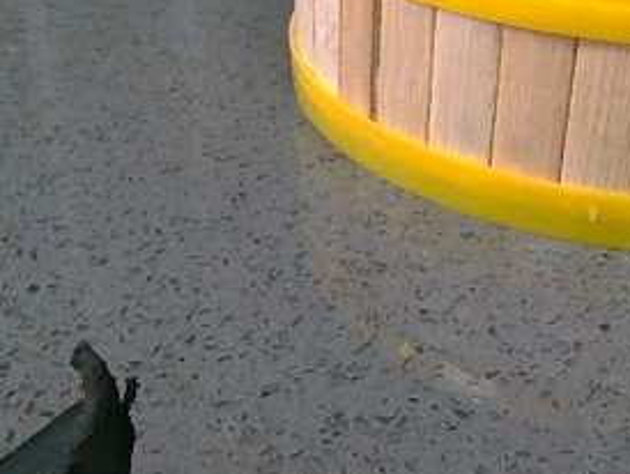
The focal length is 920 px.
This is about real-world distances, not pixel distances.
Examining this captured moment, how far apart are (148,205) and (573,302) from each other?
110mm

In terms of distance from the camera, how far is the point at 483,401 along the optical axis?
17.8cm

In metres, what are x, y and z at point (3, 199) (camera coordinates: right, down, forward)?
(-0.079, -0.010, 0.246)

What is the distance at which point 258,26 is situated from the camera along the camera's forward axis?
0.351m

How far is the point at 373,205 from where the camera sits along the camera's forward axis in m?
0.240

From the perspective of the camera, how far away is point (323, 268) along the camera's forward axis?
217mm

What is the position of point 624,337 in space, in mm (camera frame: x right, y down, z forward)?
(67, 22, 192)

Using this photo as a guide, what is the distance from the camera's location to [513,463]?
6.48 inches

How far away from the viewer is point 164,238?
0.753 ft

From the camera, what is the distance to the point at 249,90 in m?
0.301

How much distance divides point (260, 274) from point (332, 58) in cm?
7.1

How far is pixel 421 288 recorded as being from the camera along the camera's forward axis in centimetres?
20.9

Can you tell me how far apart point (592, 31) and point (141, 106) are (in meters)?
0.151

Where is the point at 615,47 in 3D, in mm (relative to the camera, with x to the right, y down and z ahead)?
(65, -41, 194)

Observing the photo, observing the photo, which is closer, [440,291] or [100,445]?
[100,445]

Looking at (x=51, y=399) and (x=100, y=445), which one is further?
(x=51, y=399)

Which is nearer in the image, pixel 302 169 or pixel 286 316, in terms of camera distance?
pixel 286 316

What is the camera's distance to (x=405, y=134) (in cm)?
23.8

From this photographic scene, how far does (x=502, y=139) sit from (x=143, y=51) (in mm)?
159

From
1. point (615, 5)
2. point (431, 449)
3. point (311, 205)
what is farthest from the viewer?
point (311, 205)

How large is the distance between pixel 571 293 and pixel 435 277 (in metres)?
0.031

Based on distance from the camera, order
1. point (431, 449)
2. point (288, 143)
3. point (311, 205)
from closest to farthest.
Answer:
point (431, 449), point (311, 205), point (288, 143)
